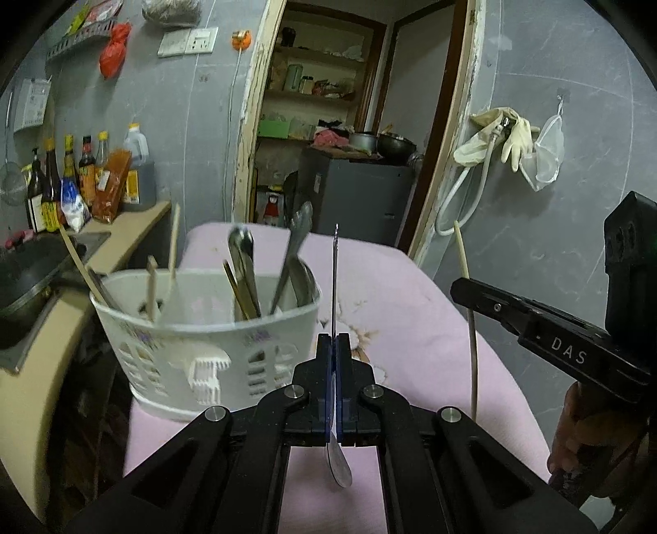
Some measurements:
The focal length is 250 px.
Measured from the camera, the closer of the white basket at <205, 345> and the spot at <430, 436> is the spot at <430, 436>.
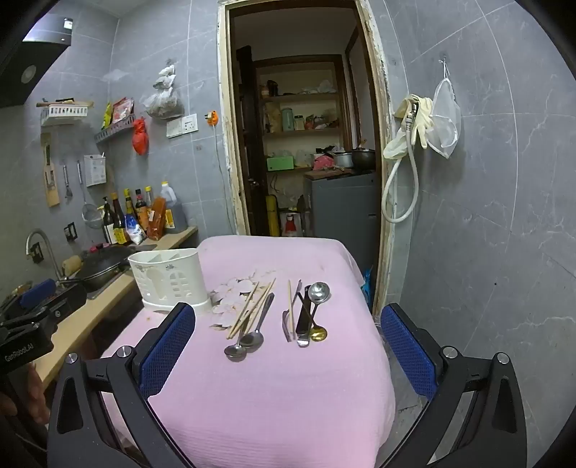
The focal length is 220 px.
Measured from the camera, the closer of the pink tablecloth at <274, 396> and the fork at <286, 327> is the pink tablecloth.
